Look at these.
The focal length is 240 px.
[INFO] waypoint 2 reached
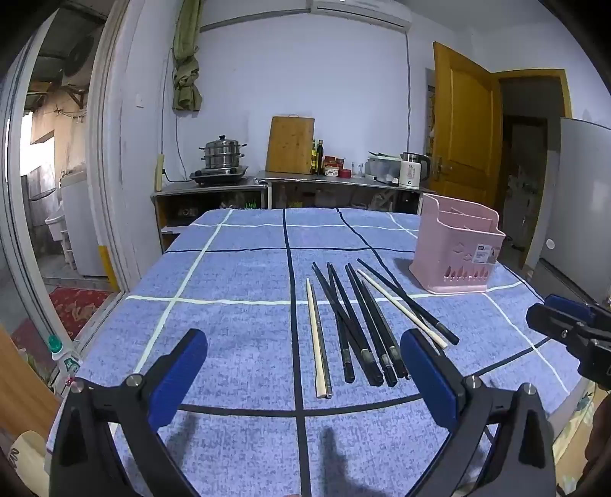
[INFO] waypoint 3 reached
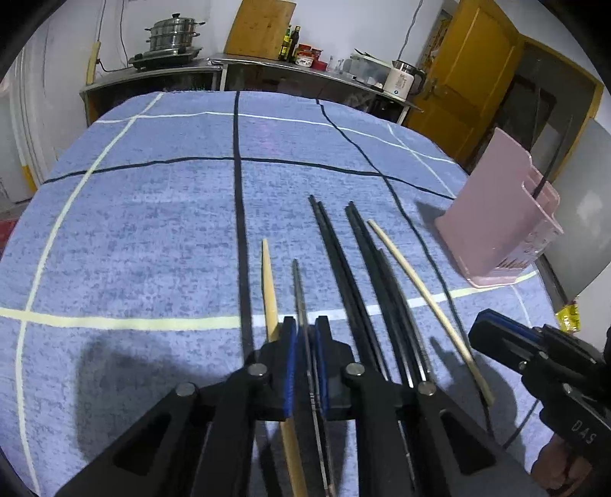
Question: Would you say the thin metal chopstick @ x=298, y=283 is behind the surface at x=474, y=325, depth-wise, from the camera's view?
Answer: yes

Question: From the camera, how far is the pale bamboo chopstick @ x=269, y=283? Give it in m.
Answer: 0.14

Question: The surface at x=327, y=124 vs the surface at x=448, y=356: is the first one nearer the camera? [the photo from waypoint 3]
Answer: no

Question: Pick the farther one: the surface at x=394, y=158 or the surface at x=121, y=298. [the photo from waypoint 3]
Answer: surface at x=394, y=158

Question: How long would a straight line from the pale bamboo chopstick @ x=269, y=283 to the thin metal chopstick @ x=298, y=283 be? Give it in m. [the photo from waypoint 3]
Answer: 0.02

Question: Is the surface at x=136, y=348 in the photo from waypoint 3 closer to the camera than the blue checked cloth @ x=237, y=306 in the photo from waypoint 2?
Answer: yes

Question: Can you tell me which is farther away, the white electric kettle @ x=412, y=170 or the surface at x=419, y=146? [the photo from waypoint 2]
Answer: surface at x=419, y=146

